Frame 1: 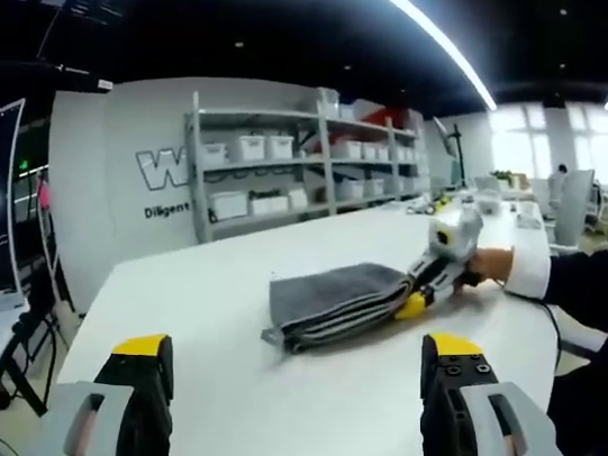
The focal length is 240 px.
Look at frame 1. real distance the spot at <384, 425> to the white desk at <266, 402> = 12 cm
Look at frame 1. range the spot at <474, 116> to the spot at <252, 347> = 665 cm
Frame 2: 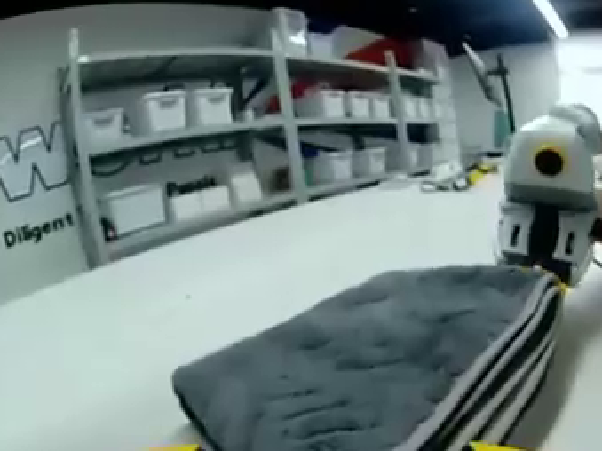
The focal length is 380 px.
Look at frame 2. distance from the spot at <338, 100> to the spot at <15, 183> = 266 cm
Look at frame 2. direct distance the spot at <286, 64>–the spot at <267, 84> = 43 cm
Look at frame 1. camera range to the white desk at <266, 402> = 19 cm
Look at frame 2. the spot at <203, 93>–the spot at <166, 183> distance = 86 cm
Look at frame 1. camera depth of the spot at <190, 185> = 252 cm
